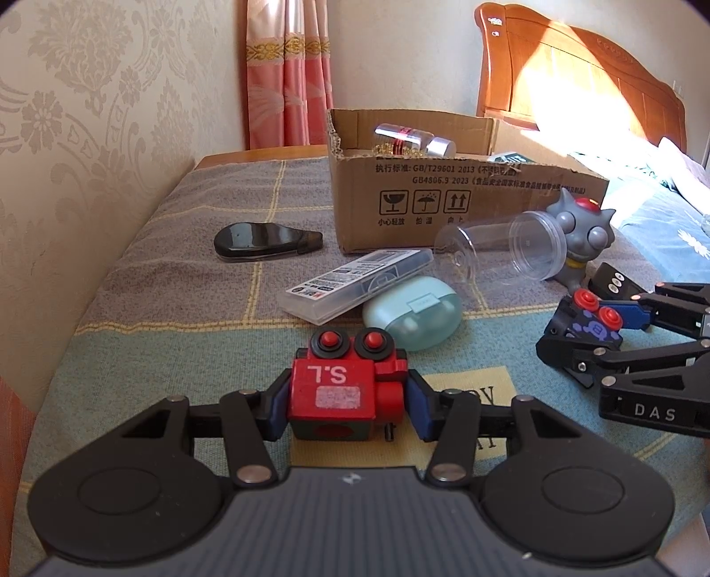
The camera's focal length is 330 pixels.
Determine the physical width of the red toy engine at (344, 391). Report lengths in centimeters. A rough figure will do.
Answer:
5 cm
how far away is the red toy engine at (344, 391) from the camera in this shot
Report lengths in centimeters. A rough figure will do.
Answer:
13 cm
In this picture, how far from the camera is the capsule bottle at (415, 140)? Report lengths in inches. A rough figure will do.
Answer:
13 in
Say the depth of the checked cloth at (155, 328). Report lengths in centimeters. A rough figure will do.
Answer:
19 cm
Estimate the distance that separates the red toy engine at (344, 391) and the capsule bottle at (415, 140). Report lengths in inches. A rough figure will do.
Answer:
12 in
